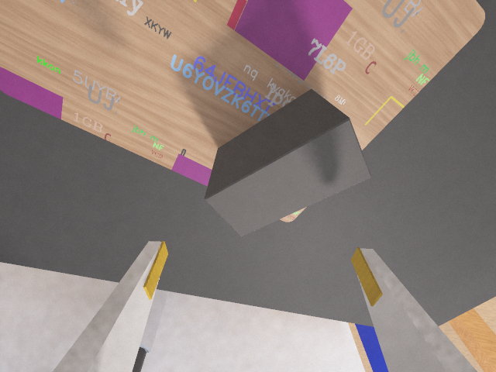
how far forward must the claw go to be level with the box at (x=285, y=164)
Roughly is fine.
The box at (x=285, y=164) is 3 cm ahead.
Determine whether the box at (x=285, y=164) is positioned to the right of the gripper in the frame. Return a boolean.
true
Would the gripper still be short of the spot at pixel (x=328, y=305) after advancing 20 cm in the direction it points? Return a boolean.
false
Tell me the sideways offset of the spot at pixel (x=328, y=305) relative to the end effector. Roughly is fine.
13 cm right.
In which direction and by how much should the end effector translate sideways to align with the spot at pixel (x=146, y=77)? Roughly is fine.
It comes to 9 cm left.
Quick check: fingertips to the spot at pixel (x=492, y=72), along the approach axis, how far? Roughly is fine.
Roughly 12 cm.
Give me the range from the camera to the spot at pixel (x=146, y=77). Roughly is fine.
The camera is 17 cm from the spot at pixel (x=146, y=77).
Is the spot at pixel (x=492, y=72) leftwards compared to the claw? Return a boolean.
false
